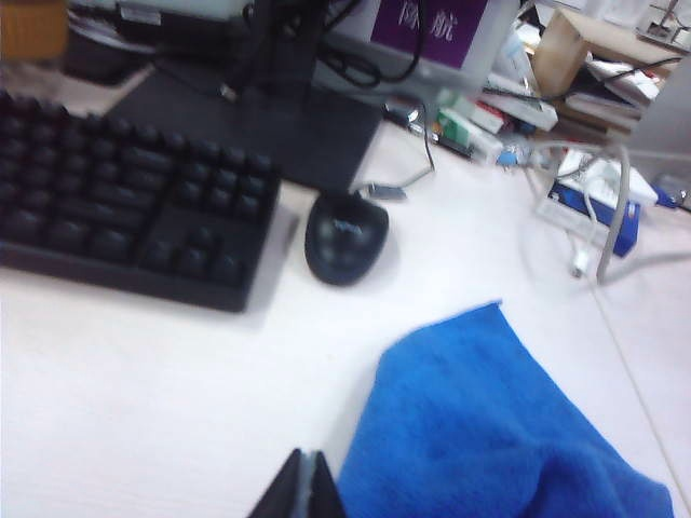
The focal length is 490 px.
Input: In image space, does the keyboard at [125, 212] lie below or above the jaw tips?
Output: The keyboard at [125, 212] appears above the jaw tips in the photo.
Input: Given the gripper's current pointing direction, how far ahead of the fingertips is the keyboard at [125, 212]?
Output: Roughly 8 inches.
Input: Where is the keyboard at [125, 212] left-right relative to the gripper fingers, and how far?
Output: Roughly 5 inches left.
